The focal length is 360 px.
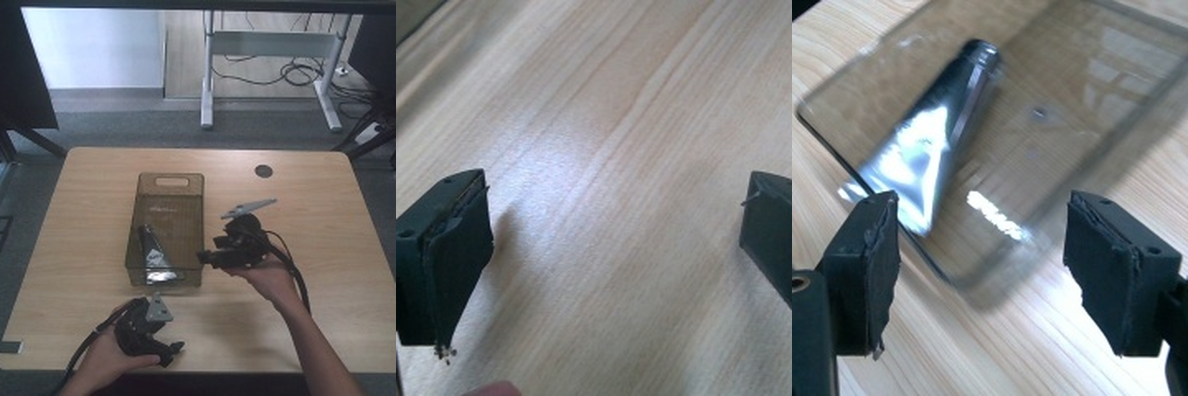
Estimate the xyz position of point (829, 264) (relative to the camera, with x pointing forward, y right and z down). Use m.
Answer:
(0.067, -0.032, 0.013)

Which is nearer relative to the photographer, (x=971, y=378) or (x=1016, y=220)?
(x=971, y=378)

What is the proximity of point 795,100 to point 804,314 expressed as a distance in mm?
325

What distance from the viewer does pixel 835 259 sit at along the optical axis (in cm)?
6.7

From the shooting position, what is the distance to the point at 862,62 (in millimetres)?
220

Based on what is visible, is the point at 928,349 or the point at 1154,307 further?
the point at 928,349

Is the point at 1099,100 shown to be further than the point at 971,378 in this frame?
Yes

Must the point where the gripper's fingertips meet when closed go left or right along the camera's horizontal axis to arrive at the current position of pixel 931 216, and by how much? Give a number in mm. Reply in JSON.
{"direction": "left", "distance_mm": 33}

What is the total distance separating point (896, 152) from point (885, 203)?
14.5cm

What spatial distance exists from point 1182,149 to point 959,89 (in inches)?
5.84

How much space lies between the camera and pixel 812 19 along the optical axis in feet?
1.229

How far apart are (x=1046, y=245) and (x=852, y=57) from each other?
0.260m

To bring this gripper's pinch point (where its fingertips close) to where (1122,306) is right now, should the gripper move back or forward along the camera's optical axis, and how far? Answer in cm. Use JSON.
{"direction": "back", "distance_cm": 3.6}

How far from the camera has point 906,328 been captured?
21.3 centimetres

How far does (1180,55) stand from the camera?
27.5 centimetres

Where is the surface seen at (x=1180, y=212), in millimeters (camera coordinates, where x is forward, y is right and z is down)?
(223, 111, 8)

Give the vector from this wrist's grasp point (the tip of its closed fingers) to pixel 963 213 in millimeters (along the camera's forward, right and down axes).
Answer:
(129, -15, 4)

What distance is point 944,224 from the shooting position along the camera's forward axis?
9.43 inches

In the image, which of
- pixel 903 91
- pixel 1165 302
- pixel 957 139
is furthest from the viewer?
pixel 903 91

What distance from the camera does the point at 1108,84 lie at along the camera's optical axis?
10.71 inches

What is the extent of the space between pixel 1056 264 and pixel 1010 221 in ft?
0.129

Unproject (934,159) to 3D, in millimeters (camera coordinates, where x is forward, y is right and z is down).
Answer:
(227, -36, -25)

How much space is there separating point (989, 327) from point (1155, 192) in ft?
0.426

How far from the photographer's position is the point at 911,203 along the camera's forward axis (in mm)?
217

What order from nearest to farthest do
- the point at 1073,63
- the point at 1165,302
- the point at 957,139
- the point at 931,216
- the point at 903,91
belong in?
the point at 1165,302 < the point at 931,216 < the point at 957,139 < the point at 903,91 < the point at 1073,63

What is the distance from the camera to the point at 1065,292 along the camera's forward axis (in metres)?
0.211

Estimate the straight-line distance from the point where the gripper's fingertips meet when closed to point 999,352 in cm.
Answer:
11.9
